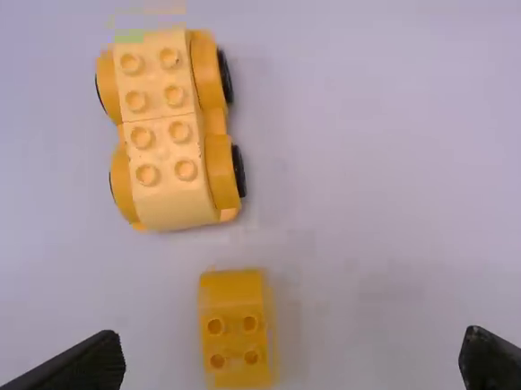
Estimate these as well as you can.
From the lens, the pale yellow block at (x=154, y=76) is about 15.1 cm away.
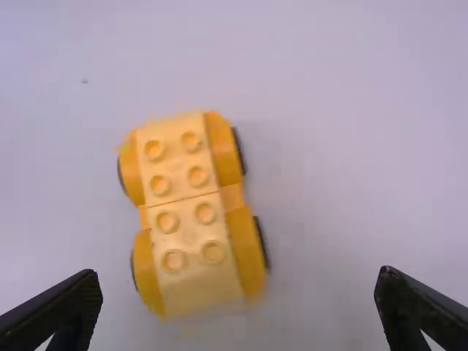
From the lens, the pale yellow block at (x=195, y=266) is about 11.3 cm away.
